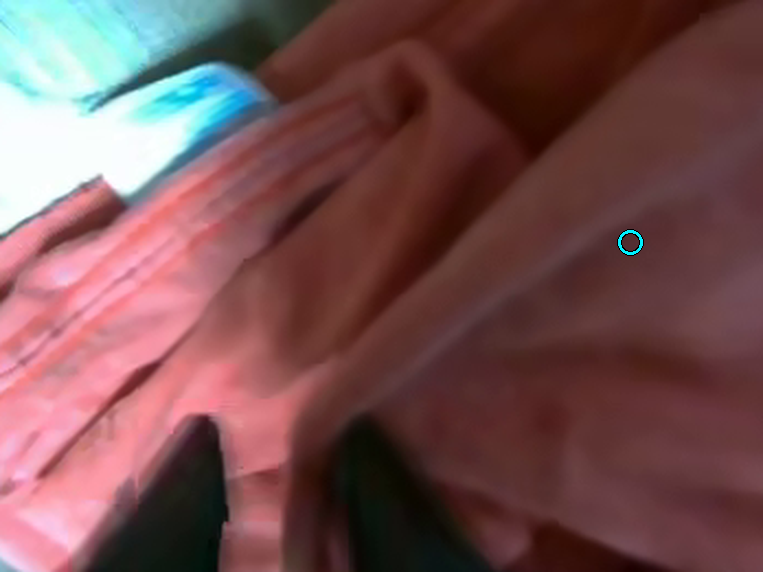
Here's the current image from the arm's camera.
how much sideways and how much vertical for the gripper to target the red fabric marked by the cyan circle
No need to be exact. Roughly 2 in right and 1 in up.
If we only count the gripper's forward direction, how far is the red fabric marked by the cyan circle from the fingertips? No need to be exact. It's 1 in.
